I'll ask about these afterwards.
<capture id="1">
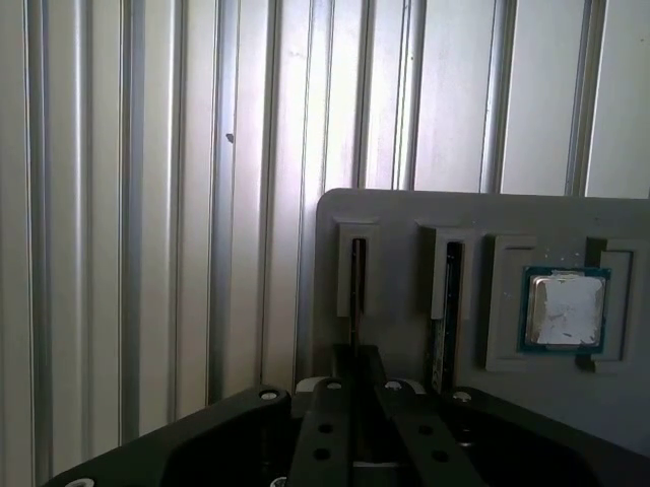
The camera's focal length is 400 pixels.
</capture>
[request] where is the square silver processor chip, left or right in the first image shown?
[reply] Right.
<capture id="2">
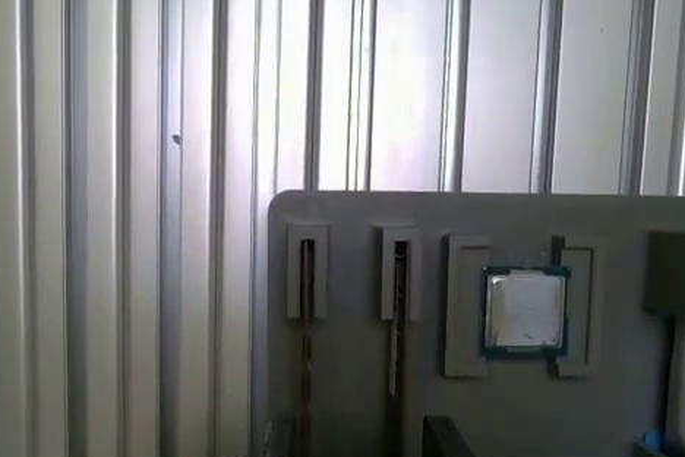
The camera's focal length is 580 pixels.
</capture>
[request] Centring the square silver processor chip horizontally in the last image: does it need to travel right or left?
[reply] Left.
